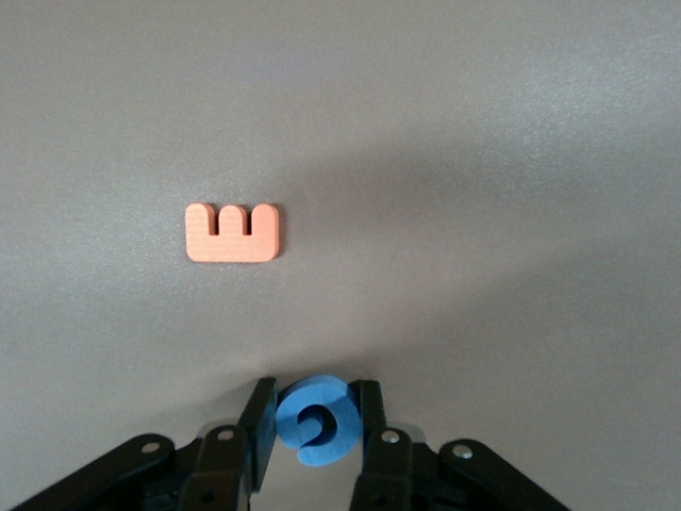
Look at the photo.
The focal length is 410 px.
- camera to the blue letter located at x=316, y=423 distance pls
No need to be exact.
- Close to 6 in.
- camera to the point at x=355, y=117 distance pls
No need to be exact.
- Close to 6 in.
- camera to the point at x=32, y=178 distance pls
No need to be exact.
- Close to 6 in.
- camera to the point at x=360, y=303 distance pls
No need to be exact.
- Close to 6 in.
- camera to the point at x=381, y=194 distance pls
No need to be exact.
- Close to 6 in.
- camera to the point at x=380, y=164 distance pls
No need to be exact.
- Close to 6 in.
